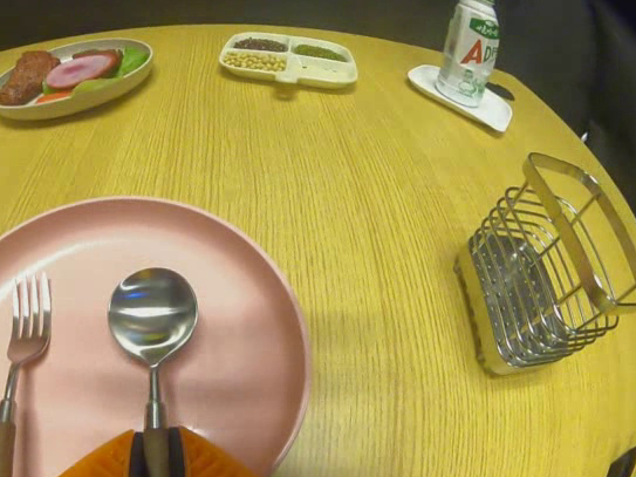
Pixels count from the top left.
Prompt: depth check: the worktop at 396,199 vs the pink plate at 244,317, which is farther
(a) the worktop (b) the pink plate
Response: a

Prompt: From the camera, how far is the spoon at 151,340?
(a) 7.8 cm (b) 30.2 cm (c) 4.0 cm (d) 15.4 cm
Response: d

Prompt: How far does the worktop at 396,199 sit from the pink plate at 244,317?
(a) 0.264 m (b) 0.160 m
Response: b

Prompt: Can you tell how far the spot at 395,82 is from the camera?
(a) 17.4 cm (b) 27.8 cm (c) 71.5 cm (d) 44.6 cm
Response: d

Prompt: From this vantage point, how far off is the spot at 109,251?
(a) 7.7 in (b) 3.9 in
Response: a

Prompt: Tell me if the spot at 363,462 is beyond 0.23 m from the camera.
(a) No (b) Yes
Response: a

